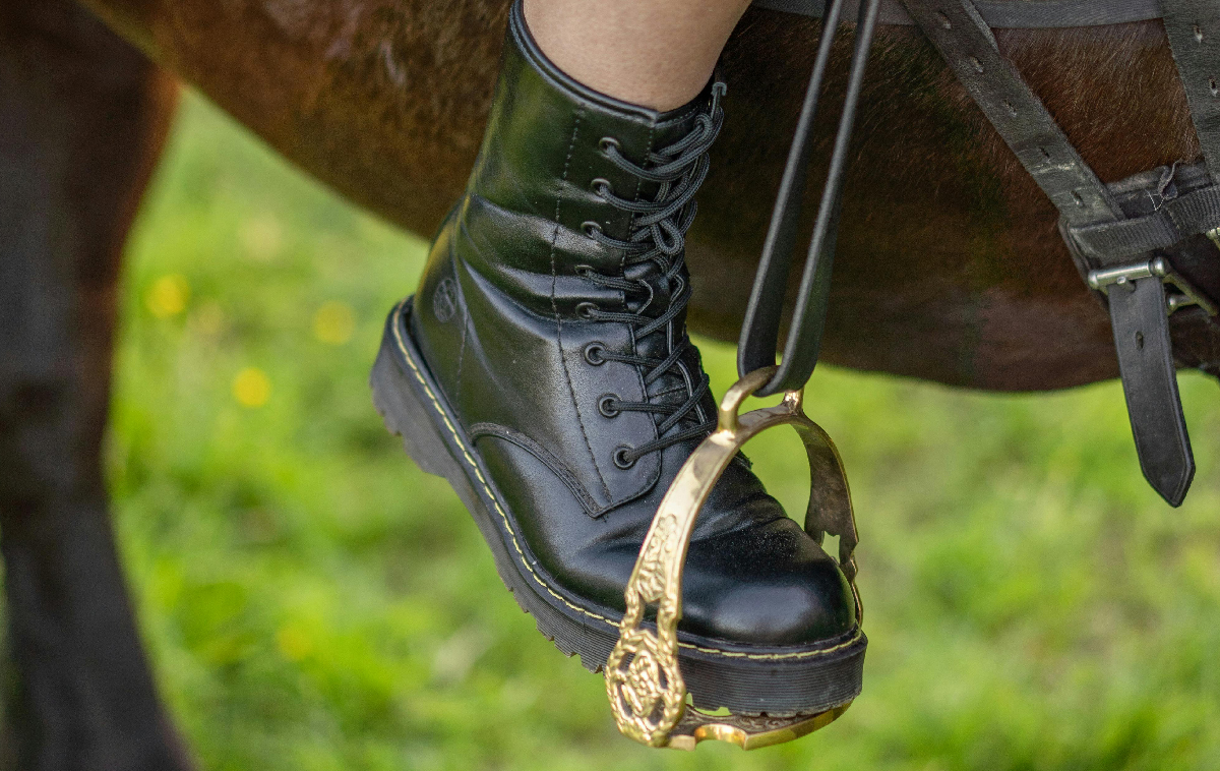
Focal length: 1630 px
Seen from the camera, the boot sole at (571,612) lies at a depth of 707 mm.
The range from the camera to the surface at (372,66) is 810 mm.
The camera's distance to the ornate engraved stirrup at (660,583) comes out to 643 mm.
The camera is separated from the surface at (543,399) by 719 mm.
A string stretched from the surface at (372,66) to the surface at (543,399) would measure 207 mm.
Going straight from the ornate engraved stirrup at (660,583) to the boot sole at (571,612) covers 77 mm.
From where the picture was taken, the surface at (912,153) is about 735 mm away.
A straight line from the surface at (51,45) to the surface at (912,153) would be 580 mm long.
